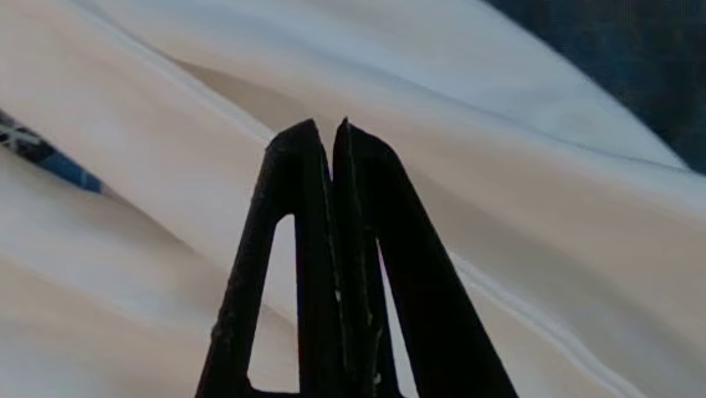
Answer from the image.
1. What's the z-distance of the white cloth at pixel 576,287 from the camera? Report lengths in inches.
6.5 inches
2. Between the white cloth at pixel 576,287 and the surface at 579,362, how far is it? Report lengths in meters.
0.015 meters
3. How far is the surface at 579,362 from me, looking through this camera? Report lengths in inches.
6.6 inches
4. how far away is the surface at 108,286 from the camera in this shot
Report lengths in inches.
7.3 inches
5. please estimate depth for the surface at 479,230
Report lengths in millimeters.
164 millimeters
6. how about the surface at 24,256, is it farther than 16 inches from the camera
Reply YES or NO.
NO
